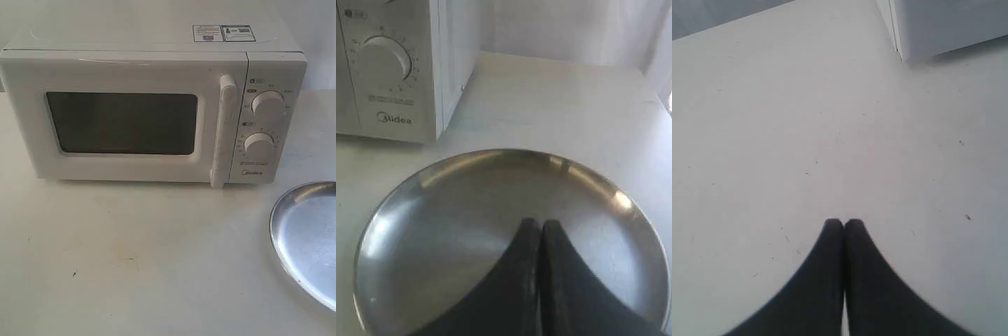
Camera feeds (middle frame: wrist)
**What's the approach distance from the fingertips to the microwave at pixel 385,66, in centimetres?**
Approximately 23.6 cm.

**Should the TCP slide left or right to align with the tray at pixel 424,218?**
Left.

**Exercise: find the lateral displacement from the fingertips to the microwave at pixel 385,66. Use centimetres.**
Left: 14.4 cm.

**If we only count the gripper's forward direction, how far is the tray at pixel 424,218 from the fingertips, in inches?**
Approximately 7.2 in.

